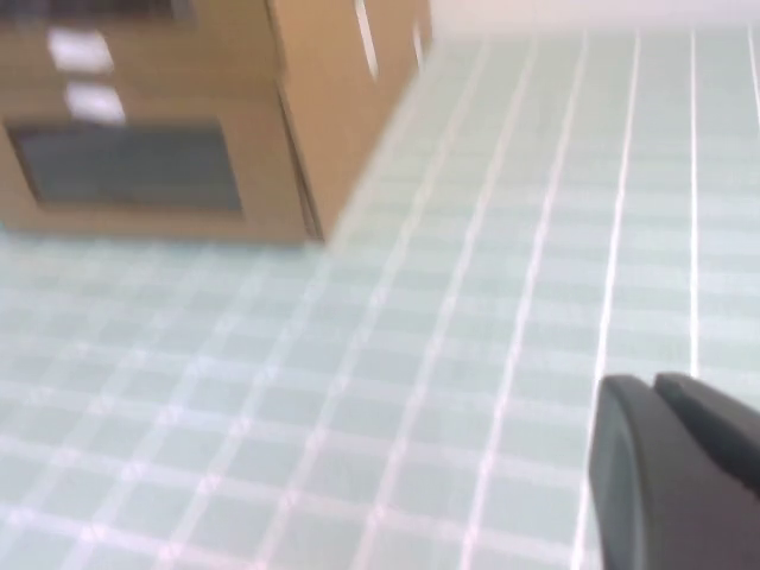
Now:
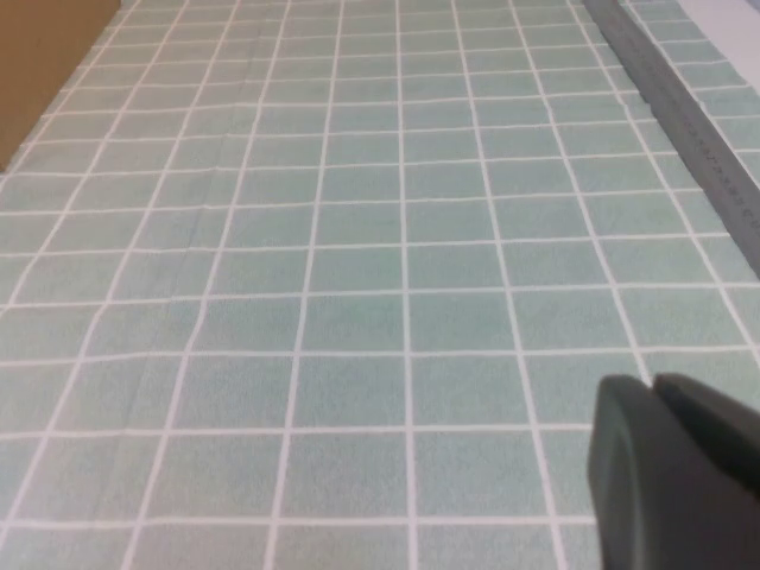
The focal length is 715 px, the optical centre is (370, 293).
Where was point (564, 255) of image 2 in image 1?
out of view
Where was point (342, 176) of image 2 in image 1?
[631, 295]
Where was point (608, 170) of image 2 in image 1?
out of view
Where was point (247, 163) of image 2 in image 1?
[537, 268]
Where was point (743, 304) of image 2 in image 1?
out of view
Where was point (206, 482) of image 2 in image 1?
out of view
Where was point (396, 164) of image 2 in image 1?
[687, 288]
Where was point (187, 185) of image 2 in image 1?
[481, 288]
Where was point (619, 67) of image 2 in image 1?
out of view
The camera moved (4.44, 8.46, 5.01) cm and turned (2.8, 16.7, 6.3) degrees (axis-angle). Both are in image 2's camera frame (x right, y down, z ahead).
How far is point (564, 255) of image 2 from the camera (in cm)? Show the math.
In image 1: out of view, so can't triangulate
Depth ≈ 36.3 cm
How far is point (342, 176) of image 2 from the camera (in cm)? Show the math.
In image 1: (631, 295)
Lens distortion: small
Without the rotation = (631, 295) rotated by (-2.8, -16.7, -6.3) degrees = (413, 313)
Parallax in y = 313 - 176 = 137 px
Pixels from centre = 313 - 293 = 20 px
Depth = (focal length · move down - pixels from centre · move ahead) / parallax = (715 · 8.46 - 20 · 5.01) / 137 = (6048.9 - 100.2) / 137 = 5948.7 / 137 = 43.4 cm
